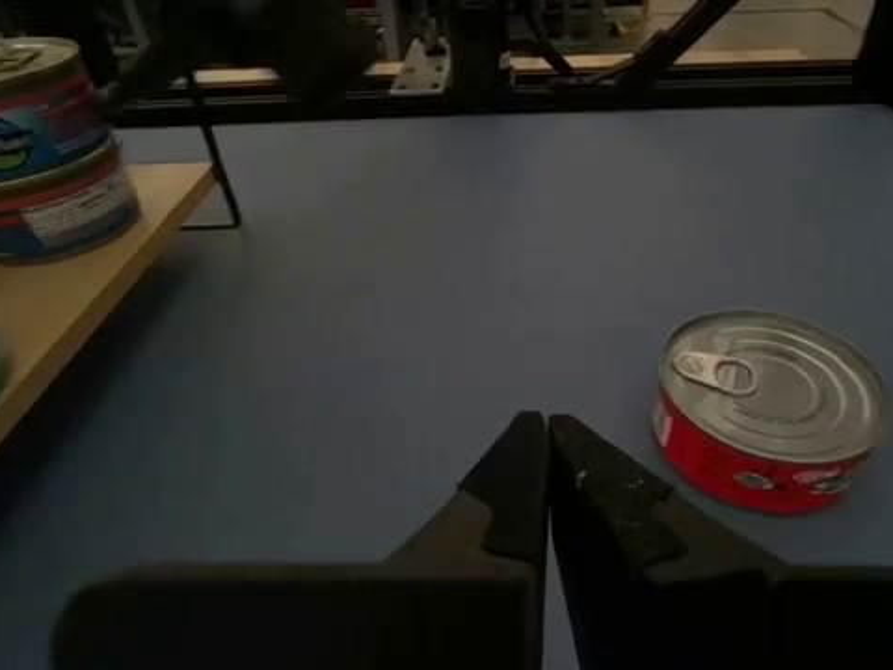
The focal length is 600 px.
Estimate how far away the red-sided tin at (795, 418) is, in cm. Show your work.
Actual span ≈ 8.0 cm
Opposite edges: (661, 389), (882, 438)
Span in pixels = √((882 − 661)² + (438 − 389)²) = 226 px
Distance = focal length × actual span ÷ span in pixels = 600 × 8.0 ÷ 226 = 21.2 cm
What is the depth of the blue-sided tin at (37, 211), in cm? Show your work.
Actual span ≈ 4.1 cm
Opposite edges: (28, 177), (50, 259)
Span in pixels = √((50 − 28)² + (259 − 177)²) = 85 px
Distance = focal length × actual span ÷ span in pixels = 600 × 4.1 ÷ 85 = 28.9 cm
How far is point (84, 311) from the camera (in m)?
0.270
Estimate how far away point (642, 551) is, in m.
0.062
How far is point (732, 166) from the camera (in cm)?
45.5
